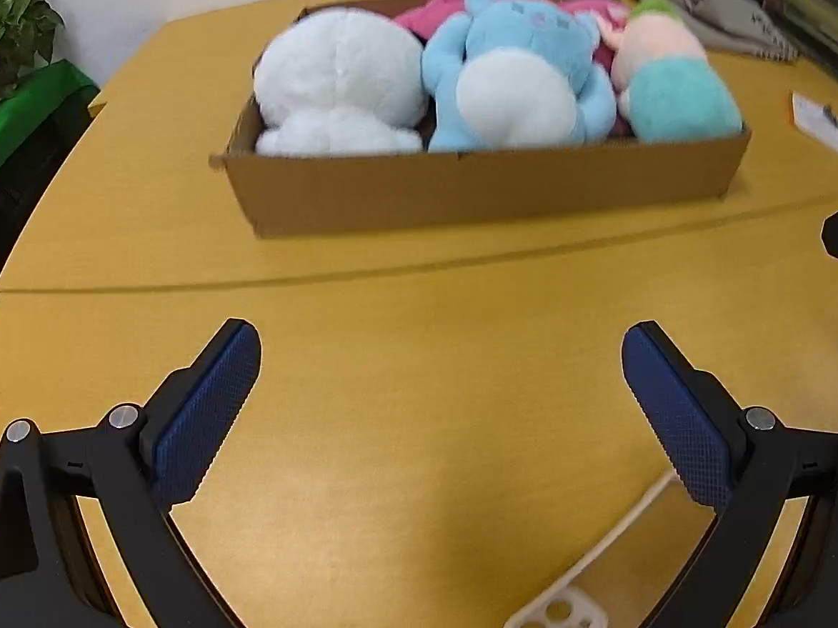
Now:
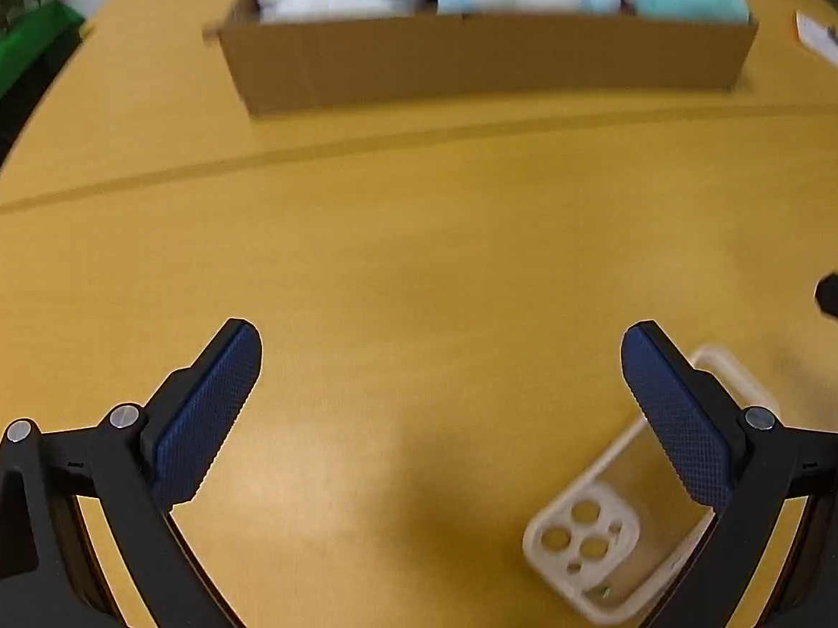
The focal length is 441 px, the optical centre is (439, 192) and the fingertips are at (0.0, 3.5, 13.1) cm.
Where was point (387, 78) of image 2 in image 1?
[386, 209]
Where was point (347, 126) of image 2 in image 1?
[349, 252]
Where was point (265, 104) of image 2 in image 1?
[270, 228]
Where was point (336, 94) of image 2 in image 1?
[338, 222]
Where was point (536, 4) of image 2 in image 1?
[531, 134]
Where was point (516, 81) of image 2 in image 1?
[512, 207]
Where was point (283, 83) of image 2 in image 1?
[288, 210]
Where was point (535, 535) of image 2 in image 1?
out of view
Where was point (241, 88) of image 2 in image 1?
[246, 212]
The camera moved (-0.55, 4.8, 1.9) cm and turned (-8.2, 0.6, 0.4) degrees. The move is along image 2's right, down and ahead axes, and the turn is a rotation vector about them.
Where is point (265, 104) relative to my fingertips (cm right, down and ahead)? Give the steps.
Match in image 1: (270, 228)
Lens distortion: too large to triangulate
Depth by eye ≈ 32.1 cm
Right of the camera ≈ -13.6 cm
Down from the camera ≈ -6.9 cm
Offset = (right, down, depth) - fingertips = (-13.6, -6.9, 32.1) - (0.0, 3.5, 13.1) = (-13.6, -10.4, 19.0) cm
Is that point where the fingertips would close? no
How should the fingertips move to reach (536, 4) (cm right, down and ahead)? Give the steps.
Match in image 1: (531, 134)
Lens distortion: too large to triangulate
Depth by eye ≈ 30.9 cm
Right of the camera ≈ 7.4 cm
Down from the camera ≈ -14.3 cm
Offset = (right, down, depth) - fingertips = (7.4, -14.3, 30.9) - (0.0, 3.5, 13.1) = (7.4, -17.8, 17.8) cm
Is that point where the fingertips would close? no
